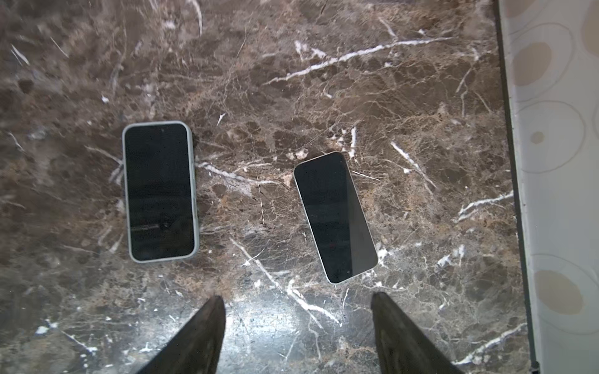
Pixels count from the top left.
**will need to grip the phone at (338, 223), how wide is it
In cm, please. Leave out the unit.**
6.9

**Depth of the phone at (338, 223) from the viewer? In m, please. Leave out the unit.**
0.261

